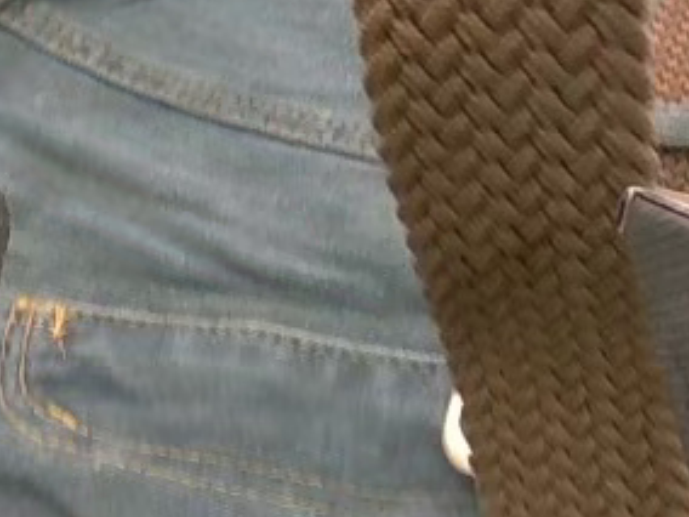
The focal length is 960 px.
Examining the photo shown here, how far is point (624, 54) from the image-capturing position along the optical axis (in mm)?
110

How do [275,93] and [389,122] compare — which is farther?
[275,93]

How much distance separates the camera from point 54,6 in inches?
12.64

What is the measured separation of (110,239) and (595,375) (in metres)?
0.175

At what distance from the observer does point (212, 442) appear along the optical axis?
0.779 ft

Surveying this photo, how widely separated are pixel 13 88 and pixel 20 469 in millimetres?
130

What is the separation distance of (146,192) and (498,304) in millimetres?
185

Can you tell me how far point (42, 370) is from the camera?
0.253 m

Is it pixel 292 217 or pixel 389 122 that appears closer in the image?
pixel 389 122

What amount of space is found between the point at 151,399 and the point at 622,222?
16.6 centimetres

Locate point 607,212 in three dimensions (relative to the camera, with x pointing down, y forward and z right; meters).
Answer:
(-0.006, 0.115, 0.030)

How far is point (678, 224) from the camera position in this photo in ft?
0.320

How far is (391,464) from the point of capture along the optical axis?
23.1cm

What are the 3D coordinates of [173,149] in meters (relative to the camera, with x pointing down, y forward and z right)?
(-0.034, 0.296, -0.054)

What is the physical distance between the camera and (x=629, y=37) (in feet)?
0.344

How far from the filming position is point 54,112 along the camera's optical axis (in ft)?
0.991

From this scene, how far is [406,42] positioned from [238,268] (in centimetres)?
16.2

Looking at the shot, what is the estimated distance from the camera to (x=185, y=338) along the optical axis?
0.831 feet

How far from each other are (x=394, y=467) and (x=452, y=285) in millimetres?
118

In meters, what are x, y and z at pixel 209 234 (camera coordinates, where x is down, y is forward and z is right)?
(-0.007, 0.273, -0.039)

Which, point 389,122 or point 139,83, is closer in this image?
point 389,122
